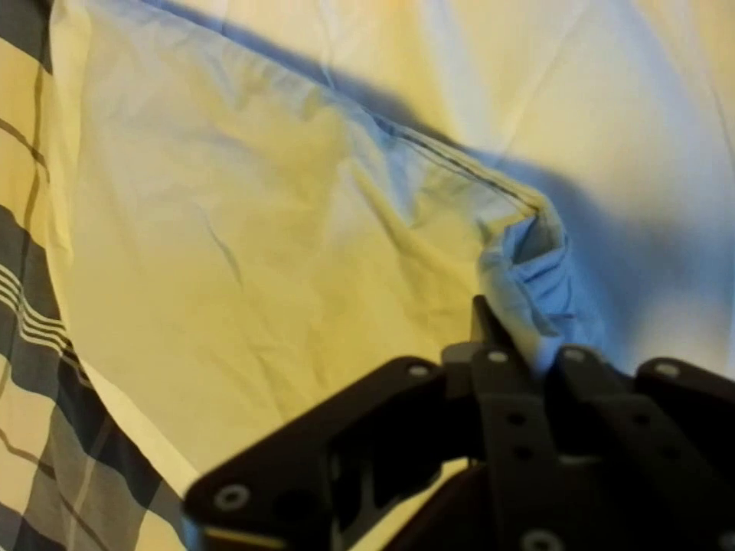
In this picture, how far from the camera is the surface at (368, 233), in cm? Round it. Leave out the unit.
23
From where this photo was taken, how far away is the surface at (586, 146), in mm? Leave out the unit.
210
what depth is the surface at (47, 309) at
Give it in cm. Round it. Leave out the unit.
54
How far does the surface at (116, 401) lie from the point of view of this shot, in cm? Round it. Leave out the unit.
41
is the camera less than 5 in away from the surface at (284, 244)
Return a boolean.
false
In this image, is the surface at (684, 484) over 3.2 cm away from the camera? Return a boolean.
true
